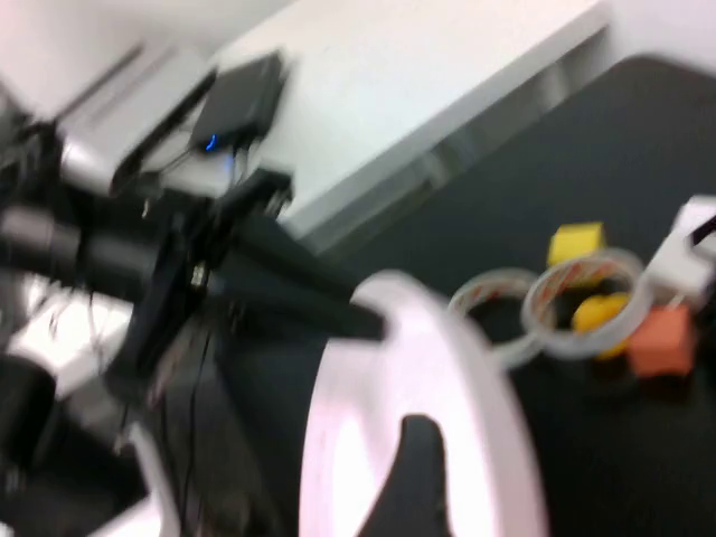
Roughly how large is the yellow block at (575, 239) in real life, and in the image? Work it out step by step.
Physical span ≈ 4.4 cm
Edge pixels: (550, 248), (602, 230)
Span in the image = √((602 − 550)² + (248 − 230)²) = 55 px
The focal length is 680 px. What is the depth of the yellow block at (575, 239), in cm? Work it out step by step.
Distance from the camera = focal length × physical span ÷ span in the image = 680 × 4.4 ÷ 55 = 54.4 cm
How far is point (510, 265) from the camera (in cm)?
61.8
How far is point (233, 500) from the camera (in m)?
0.583
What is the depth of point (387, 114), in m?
0.862
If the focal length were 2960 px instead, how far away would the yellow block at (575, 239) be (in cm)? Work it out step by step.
Distance from the camera = focal length × physical span ÷ span in the image = 2960 × 4.4 ÷ 55 = 236.8 cm
